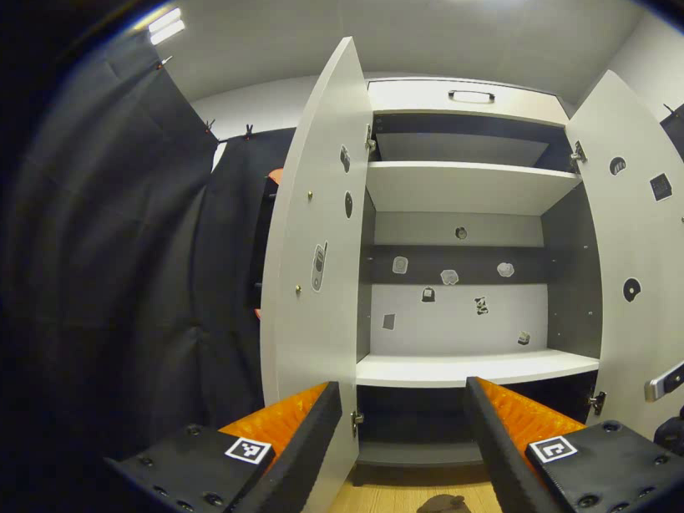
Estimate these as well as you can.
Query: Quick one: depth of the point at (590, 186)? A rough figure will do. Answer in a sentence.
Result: The camera is separated from the point at (590, 186) by 35 cm.
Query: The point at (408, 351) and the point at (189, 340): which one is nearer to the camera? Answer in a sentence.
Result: From the camera's viewpoint, the closer of the point at (408, 351) and the point at (189, 340) is the point at (408, 351).
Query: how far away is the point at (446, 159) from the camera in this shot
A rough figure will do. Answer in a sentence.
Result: The range from the camera to the point at (446, 159) is 75 cm.
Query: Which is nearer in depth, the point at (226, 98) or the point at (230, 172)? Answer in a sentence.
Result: Of the two, the point at (226, 98) and the point at (230, 172), the one nearest the camera is the point at (230, 172).
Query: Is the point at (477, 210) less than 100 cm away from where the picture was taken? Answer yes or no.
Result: yes
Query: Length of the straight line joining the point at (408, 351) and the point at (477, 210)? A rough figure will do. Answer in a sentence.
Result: The vector from the point at (408, 351) to the point at (477, 210) has a length of 51 cm.
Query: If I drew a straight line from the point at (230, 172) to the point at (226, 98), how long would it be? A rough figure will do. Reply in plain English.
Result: Straight-line distance, the point at (230, 172) to the point at (226, 98): 167 cm.
